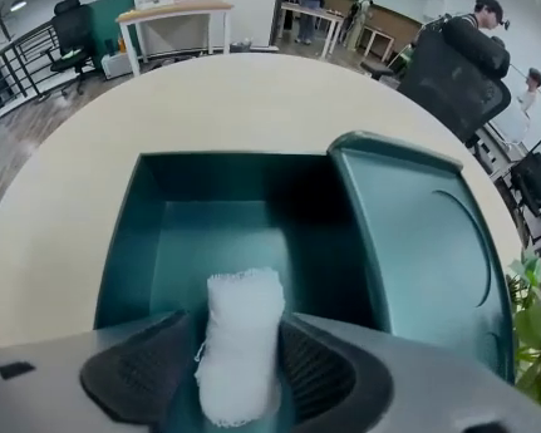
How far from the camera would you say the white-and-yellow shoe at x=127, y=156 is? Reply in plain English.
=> I can't spot any white-and-yellow shoe.
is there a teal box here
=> yes
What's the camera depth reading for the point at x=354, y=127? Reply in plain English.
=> The camera is separated from the point at x=354, y=127 by 27.9 centimeters.
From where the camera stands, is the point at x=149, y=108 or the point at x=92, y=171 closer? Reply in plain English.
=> Of the point at x=149, y=108 and the point at x=92, y=171, the one in front from the camera's view is the point at x=92, y=171.
